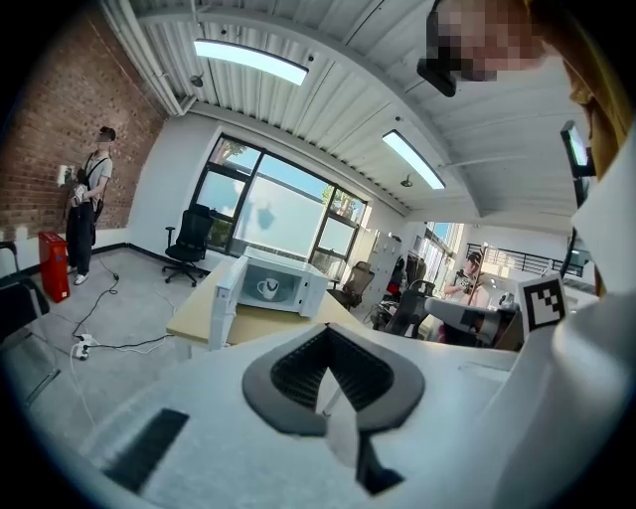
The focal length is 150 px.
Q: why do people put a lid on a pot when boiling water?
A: The lid traps heat and steam, so the water boils faster.
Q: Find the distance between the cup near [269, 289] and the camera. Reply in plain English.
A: It's 71 cm away.
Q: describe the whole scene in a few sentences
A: It's a wide fisheye view of a workspace with a brick wall on the left, large windows at the back and strip lights on a white ceiling. A dark gripper and white robot-like casing fill the foreground, and a table behind them holds an open white appliance with a cup inside. Several people are around the room, along with office chairs and cables on the floor.
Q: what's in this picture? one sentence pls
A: A fisheye wrist view of a bright office-like room, with a gripper in front and an open white box-shaped appliance holding a cup on a table.
